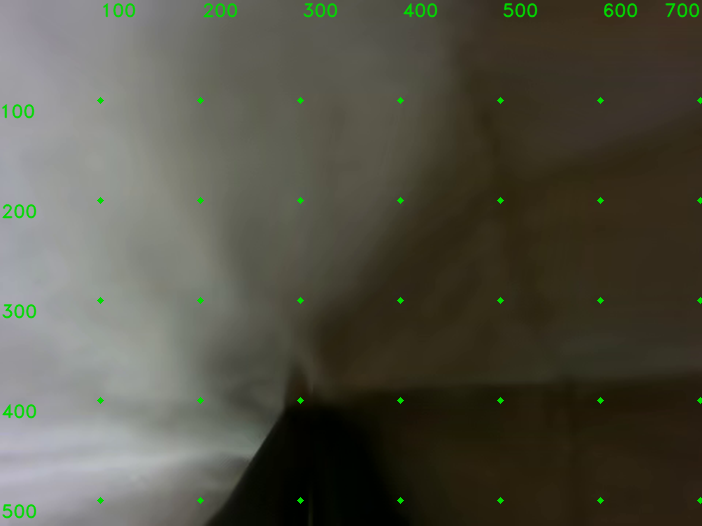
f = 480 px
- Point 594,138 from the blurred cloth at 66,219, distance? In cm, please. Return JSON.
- {"estimate_cm": 9.3}
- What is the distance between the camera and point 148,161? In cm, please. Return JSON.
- {"estimate_cm": 8.1}
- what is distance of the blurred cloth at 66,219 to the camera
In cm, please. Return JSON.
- {"estimate_cm": 8.7}
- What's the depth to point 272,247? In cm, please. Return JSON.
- {"estimate_cm": 8.5}
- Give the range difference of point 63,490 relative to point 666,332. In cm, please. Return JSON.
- {"estimate_cm": 3.4}
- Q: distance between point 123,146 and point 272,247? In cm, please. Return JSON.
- {"estimate_cm": 3.2}
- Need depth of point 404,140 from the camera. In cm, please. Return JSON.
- {"estimate_cm": 7.6}
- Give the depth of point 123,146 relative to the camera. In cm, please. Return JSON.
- {"estimate_cm": 8.0}
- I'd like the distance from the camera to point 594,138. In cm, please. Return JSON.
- {"estimate_cm": 7.4}
